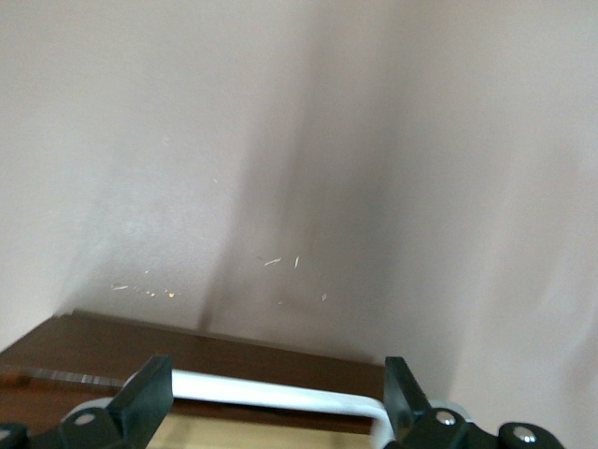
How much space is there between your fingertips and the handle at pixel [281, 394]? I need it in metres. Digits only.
0.058
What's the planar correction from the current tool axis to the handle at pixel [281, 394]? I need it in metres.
left by 0.002, down by 0.038
